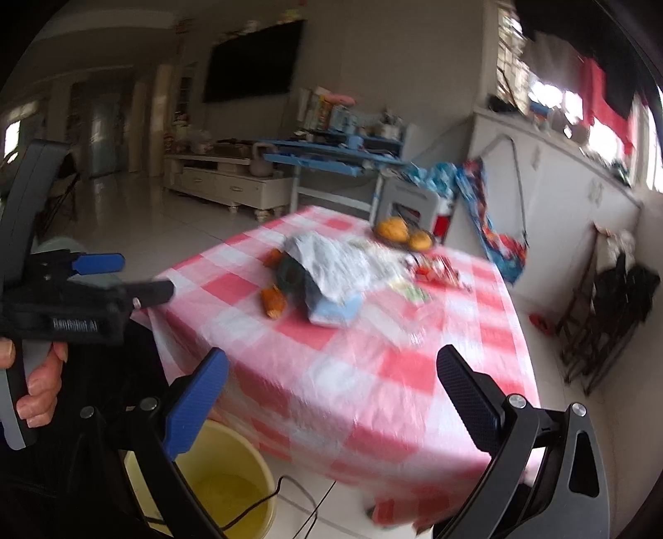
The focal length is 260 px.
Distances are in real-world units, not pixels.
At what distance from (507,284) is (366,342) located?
1317mm

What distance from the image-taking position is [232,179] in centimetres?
166.9

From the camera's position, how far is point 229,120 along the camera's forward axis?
1.925 metres

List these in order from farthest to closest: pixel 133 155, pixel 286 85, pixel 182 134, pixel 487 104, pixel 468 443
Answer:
pixel 133 155
pixel 182 134
pixel 286 85
pixel 487 104
pixel 468 443

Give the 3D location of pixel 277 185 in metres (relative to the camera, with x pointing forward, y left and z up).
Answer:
(1.621, 0.369, 0.625)

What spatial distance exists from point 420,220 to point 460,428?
3.979ft

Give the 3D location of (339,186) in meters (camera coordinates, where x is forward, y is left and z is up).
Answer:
(1.653, -0.054, 0.618)

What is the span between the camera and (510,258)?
1068mm

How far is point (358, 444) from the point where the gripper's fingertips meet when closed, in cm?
11.9

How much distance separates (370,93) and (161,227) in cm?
166.0

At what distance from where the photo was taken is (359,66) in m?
1.273

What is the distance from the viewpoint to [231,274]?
12.72 inches

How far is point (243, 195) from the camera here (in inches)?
65.75

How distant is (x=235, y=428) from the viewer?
0.307m

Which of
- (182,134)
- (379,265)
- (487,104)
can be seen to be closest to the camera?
(379,265)

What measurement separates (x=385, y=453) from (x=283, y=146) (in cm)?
147.9

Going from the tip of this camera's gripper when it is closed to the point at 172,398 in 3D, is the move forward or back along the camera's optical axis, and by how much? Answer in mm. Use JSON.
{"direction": "back", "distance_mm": 63}

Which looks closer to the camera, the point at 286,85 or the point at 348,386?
the point at 348,386

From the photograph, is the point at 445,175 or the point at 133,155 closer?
the point at 445,175

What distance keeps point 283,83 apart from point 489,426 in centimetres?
212.5

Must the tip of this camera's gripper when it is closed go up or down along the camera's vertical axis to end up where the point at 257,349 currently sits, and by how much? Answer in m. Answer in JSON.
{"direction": "down", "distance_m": 0.029}

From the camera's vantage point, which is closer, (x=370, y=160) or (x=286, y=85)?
(x=370, y=160)

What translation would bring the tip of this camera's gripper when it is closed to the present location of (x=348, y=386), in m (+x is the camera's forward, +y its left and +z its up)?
(0.074, -0.013, -0.055)

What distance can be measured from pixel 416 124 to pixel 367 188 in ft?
1.751

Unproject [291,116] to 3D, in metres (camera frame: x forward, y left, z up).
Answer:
(1.643, 0.304, 1.229)

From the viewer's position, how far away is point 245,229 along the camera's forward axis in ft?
5.116

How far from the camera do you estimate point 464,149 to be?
1.217 metres
